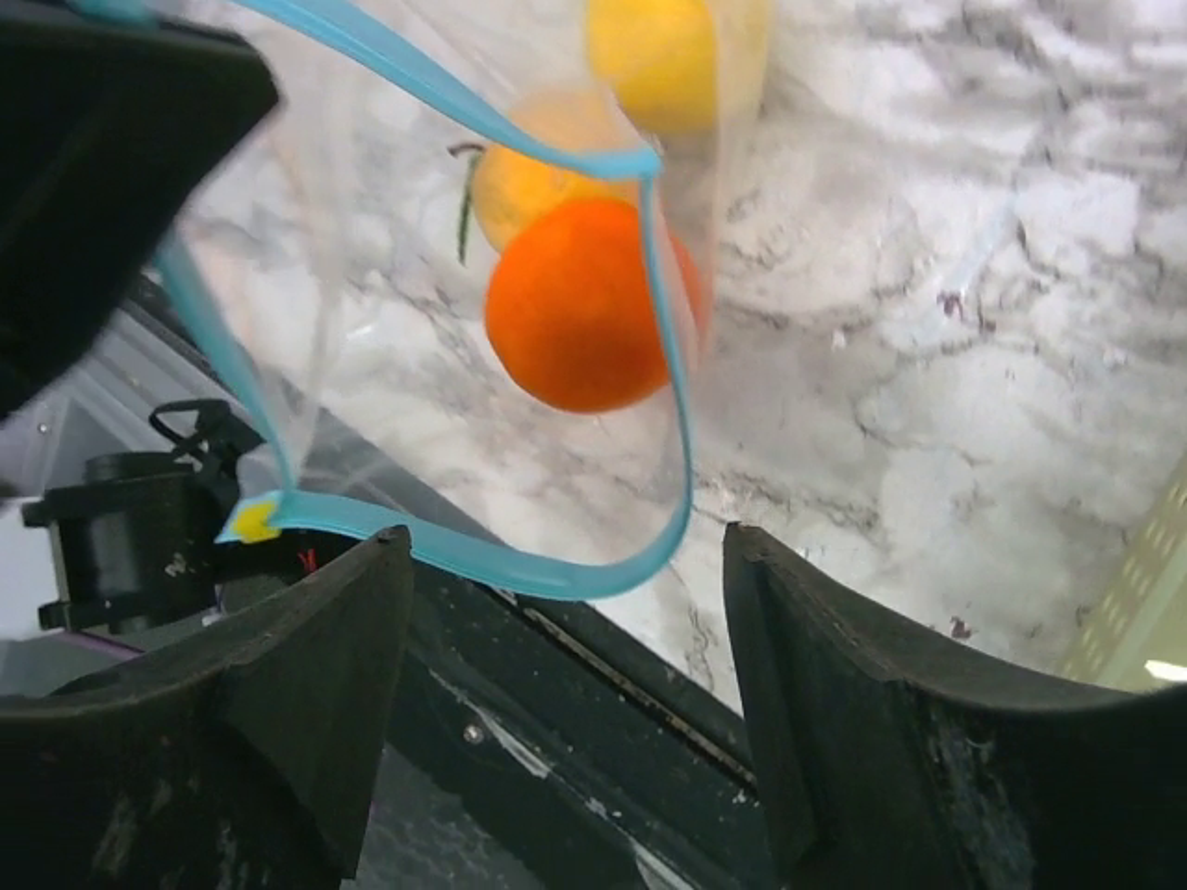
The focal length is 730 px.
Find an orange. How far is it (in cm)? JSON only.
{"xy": [570, 319], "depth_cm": 22.9}
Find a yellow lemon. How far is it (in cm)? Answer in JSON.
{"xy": [657, 50], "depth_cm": 27.1}
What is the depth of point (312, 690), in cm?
9.5
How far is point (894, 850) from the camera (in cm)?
6.9
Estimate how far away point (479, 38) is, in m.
0.386
